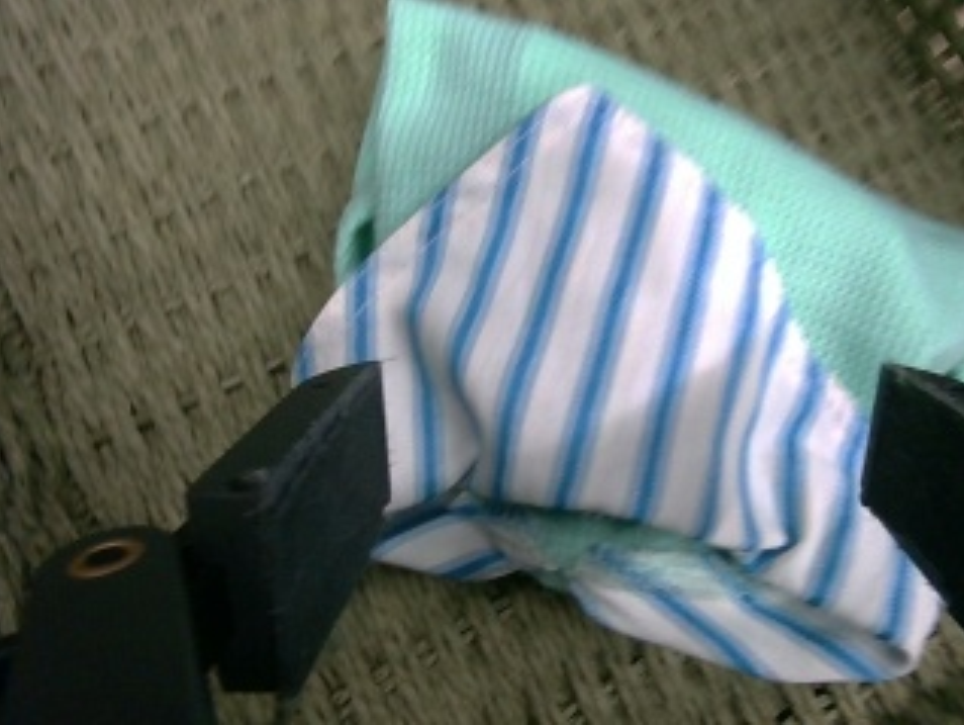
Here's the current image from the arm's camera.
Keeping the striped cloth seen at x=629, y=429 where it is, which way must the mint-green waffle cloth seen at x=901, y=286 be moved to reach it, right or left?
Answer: Left.
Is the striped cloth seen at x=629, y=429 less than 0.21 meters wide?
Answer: Yes.
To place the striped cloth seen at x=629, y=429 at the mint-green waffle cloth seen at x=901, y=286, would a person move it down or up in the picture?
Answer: Up.
